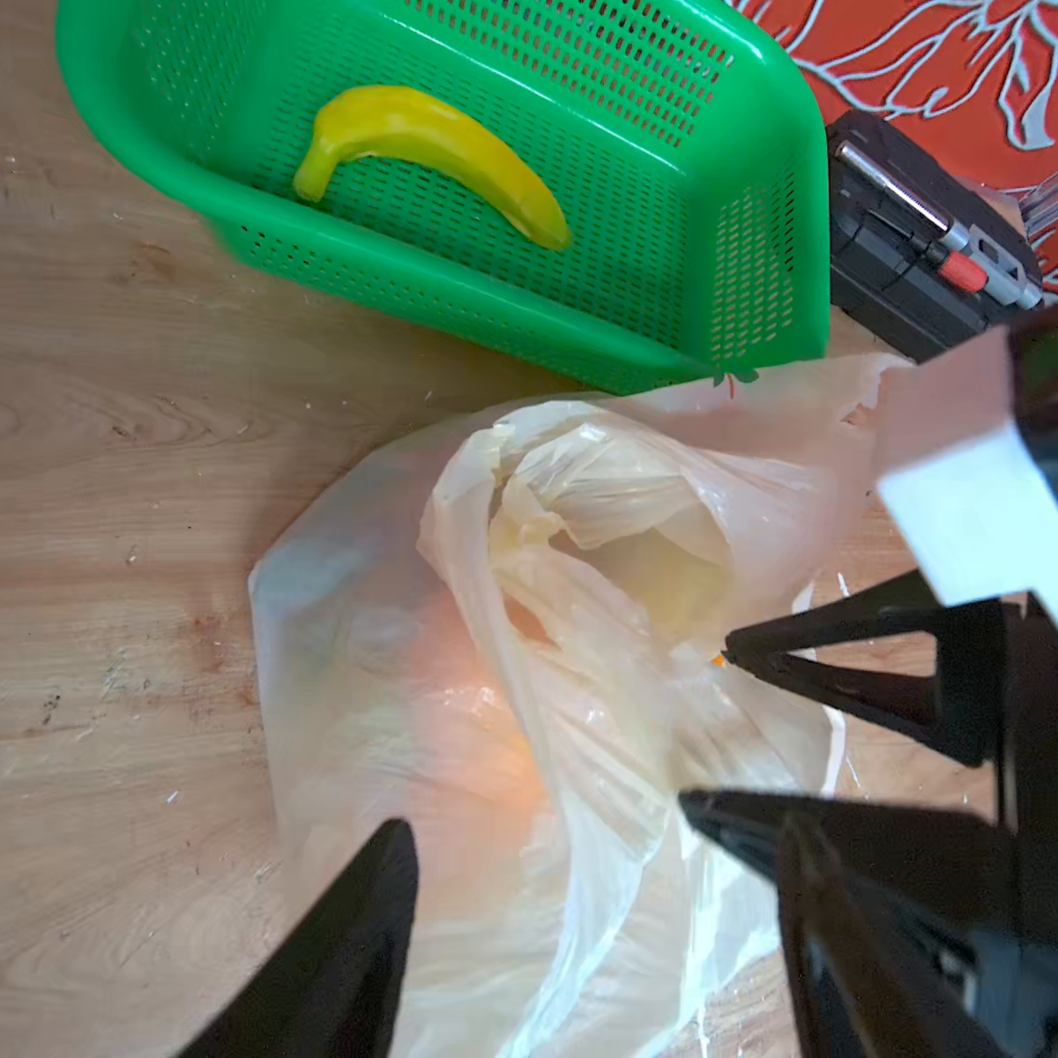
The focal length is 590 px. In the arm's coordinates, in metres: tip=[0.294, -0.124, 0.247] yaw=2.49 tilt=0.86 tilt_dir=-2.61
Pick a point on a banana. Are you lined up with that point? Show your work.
Banana: at (376, 122)
Where the gripper would land if lowered vertically: (398, 759)
Offset right in the image ≈ -0.046 m
Offset up in the image ≈ 0.318 m
Image right, in the arm's axes = (cos(yaw), sin(yaw)) = (cos(2.49), sin(2.49)) = (-0.795, 0.606)
Image up, in the arm's axes = (-sin(yaw), cos(yaw)) = (-0.606, -0.795)
Move = offset right × image right + offset up × image up = -0.046 × (-0.795, 0.606) + 0.318 × (-0.606, -0.795) = (-0.156, -0.281) m
New position = tip + move = (0.294, -0.124) + (-0.156, -0.281) = (0.138, -0.405) m
Distance to move = √((-0.156)² + (-0.281)²) = 0.321 m
Lined up (within 0.02 m)? 0.321 ≥ 0.02, so no
